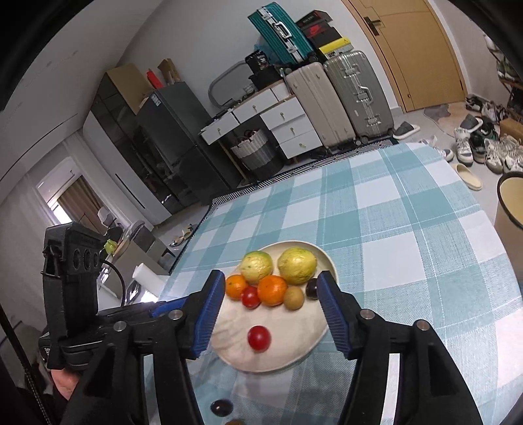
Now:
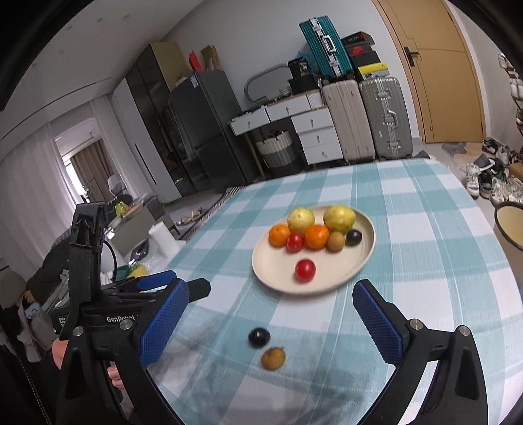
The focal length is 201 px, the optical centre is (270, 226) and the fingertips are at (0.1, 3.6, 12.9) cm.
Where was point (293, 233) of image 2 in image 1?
[248, 285]
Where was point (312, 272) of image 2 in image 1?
[267, 340]
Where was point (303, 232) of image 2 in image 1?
[258, 285]
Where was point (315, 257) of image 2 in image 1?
[272, 317]
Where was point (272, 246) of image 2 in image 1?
[232, 297]
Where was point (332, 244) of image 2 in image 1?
[289, 302]
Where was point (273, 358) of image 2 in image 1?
out of view
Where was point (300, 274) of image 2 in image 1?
[253, 344]
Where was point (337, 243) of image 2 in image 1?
[294, 302]
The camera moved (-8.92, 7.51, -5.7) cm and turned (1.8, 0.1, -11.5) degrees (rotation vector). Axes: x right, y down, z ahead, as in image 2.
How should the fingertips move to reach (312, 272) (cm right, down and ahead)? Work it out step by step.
In image 1: (267, 340)
Lens distortion: too large to triangulate
Depth ≈ 25.6 cm
Right of the camera ≈ 5.5 cm
Down from the camera ≈ 6.0 cm
Offset = (right, down, depth) - fingertips = (5.5, 6.0, 25.6) - (0.1, 3.6, 12.9) = (5.4, 2.4, 12.7) cm
If I closed now, would that point be between the fingertips? no
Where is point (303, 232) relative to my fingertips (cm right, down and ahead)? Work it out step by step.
In image 1: (258, 285)
Lens distortion: small
Corrected for the turn = (258, 285) rotated by (-1.8, -0.1, 11.5) degrees = (245, 288)
Shift in x = 245 - 303 = -58 px
Pixels from centre = 245 - 270 = -25 px
Depth = (focal length × move right - pixels from centre × move ahead) / shift = (201 × (-8.92) - (-25) × (-5.7)) / (-58) = (-1792.92 - 142.5) / (-58) = -1935.42 / (-58) = 33.4 cm
Right of the camera = (x - centre x) × depth / focal length = (303 - 270) × 33.4 / 201 = 5.5 cm
Down from the camera = (y - centre y) × depth / focal length = (232 - 226) × 33.4 / 201 = 1.0 cm
Offset = (right, down, depth) - fingertips = (5.5, 1.0, 33.4) - (0.1, 3.6, 12.9) = (5.4, -2.6, 20.5) cm
If I closed now, would that point be between the fingertips? no
